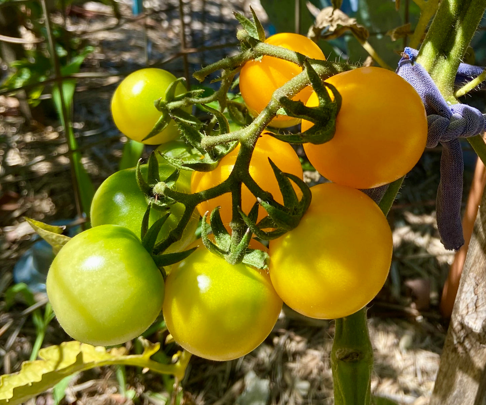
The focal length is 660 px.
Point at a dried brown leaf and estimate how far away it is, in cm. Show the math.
Pixel: (336, 26)
Edge pixels: (311, 26), (367, 30)
Span in the image = √((367 - 311)² + (30 - 26)²) = 56 px
True span ≈ 2.1 cm
Distance from the camera = focal length · true span / span in the image = 660 · 2.1 / 56 = 24.8 cm
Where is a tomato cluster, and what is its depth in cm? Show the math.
Pixel: (298, 257)
Edge pixels: (59, 318), (423, 118)
Span in the image = √((423 - 59)² + (318 - 118)²) = 415 px
True span ≈ 11.0 cm
Distance from the camera = focal length · true span / span in the image = 660 · 11.0 / 415 = 17.5 cm
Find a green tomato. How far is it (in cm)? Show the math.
Pixel: (218, 305)
Edge pixels: (166, 286), (274, 324)
Span in the image = √((274 - 166)² + (324 - 286)²) = 114 px
True span ≈ 3.1 cm
Distance from the camera = focal length · true span / span in the image = 660 · 3.1 / 114 = 17.9 cm
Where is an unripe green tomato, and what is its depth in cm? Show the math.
Pixel: (104, 286)
Edge pixels: (95, 228), (115, 343)
Span in the image = √((115 - 95)² + (343 - 228)²) = 117 px
True span ≈ 3.1 cm
Distance from the camera = focal length · true span / span in the image = 660 · 3.1 / 117 = 17.5 cm
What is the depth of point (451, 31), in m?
0.187
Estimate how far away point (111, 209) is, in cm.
20.1
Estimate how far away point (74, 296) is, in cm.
17.3
